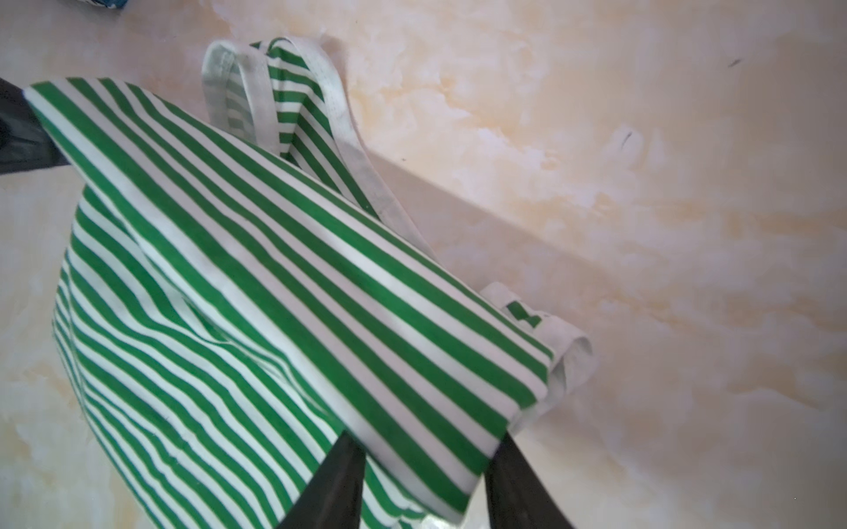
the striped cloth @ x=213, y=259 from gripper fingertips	8.3cm
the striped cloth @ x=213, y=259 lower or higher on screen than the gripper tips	higher
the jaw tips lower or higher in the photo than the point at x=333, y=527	higher
